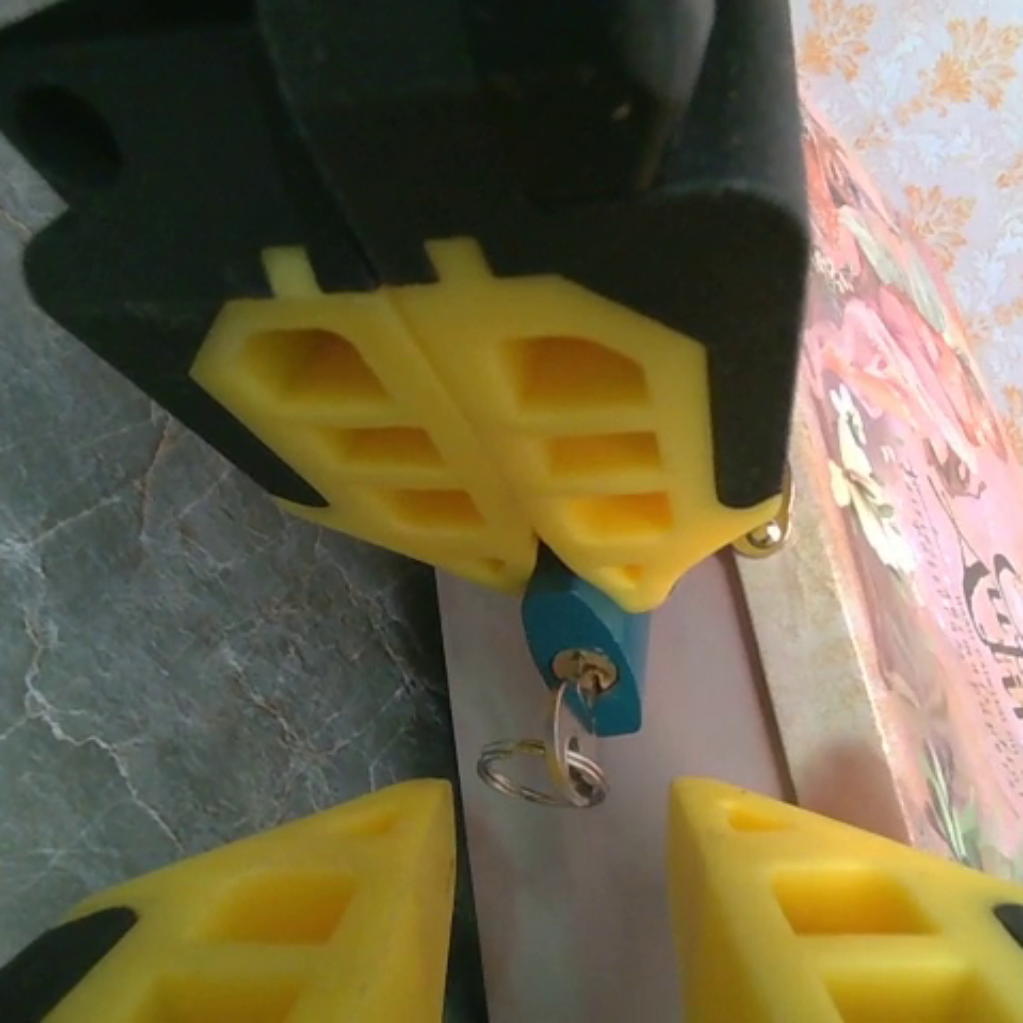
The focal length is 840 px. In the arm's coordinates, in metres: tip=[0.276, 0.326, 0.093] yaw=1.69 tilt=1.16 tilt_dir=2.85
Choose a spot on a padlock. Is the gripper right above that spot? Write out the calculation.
Padlock: pixel (574, 623)
Where the gripper would land: (260, 884)
Error right in the image ≈ -0.006 m, after correcting for the viewing angle (in raw pixels, the point is right of the landing spot)
Error up in the image ≈ 0.019 m
Image right, in the arm's axes = (cos(yaw), sin(yaw)) = (cos(1.69), sin(1.69)) = (-0.119, 0.993)
Image up, in the arm's axes = (-sin(yaw), cos(yaw)) = (-0.993, -0.119)
Move = error right × image right + error up × image up = -0.006 × (-0.119, 0.993) + 0.019 × (-0.993, -0.119) = (-0.018, -0.008) m
Target = tip + move = (0.276, 0.326) + (-0.018, -0.008) = (0.258, 0.318) m
Length of the move = √((-0.018)² + (-0.008)²) = 0.01970 m
Lined up (within 0.02 m)? 0.01970 < 0.02, so yes
